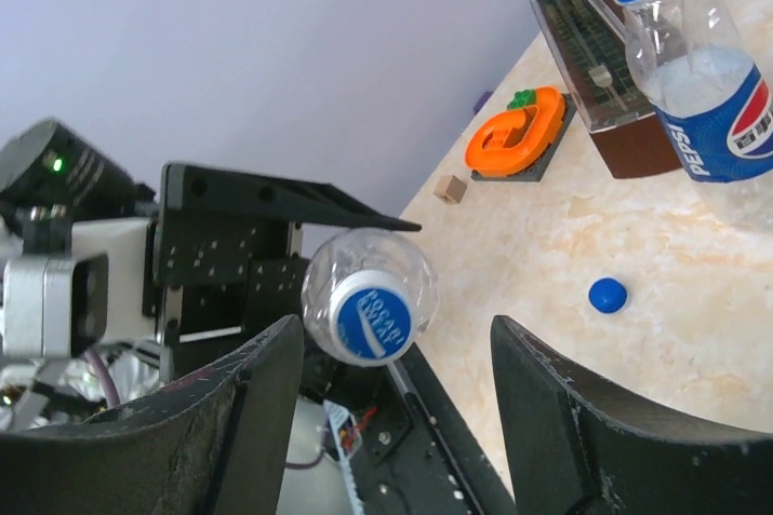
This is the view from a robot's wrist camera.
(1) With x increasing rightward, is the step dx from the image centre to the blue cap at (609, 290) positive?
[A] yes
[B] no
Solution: [A]
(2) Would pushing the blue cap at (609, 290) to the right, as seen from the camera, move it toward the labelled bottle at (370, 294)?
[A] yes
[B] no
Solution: [B]
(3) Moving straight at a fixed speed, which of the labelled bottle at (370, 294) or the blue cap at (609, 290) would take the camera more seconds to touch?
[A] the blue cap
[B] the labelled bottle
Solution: [A]
